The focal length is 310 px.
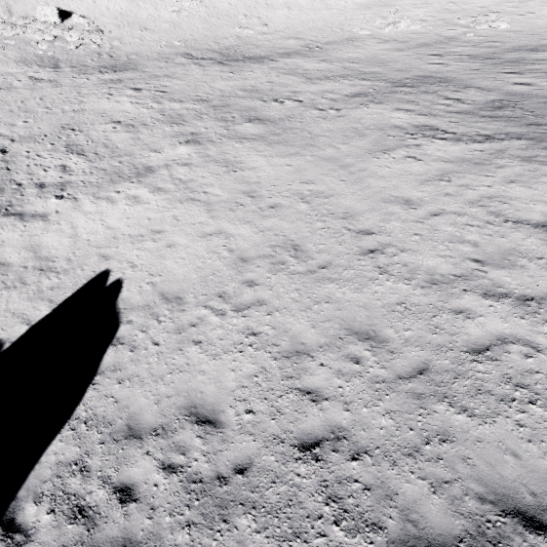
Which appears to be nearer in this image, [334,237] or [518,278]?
[518,278]

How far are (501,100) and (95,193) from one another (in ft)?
68.5

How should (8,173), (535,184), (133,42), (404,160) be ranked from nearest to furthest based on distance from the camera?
(535,184) < (404,160) < (8,173) < (133,42)

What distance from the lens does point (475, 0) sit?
1344 inches

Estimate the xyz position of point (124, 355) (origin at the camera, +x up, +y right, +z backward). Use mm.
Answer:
(-2252, -4062, -8465)

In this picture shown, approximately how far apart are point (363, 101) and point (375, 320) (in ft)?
51.9

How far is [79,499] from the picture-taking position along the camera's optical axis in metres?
5.98

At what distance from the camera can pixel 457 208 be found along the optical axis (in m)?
10.3

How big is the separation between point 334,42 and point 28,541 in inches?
1539

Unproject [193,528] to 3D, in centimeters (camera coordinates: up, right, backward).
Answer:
(-449, -140, -527)

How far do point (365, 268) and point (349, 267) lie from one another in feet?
1.50

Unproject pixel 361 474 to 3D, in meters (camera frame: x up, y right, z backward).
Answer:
(-3.59, 1.57, -5.36)

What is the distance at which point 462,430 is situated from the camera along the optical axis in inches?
218

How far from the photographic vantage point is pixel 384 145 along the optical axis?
47.6ft

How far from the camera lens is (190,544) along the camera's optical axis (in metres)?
5.11

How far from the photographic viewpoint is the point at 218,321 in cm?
877

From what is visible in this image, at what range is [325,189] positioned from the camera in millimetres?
12735

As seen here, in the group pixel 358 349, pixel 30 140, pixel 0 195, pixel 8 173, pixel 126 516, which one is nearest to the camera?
pixel 126 516

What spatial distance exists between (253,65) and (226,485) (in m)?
30.3

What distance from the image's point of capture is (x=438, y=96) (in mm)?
18146

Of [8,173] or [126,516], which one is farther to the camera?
[8,173]

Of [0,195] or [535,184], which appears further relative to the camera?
[0,195]

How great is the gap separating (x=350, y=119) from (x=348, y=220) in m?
8.84
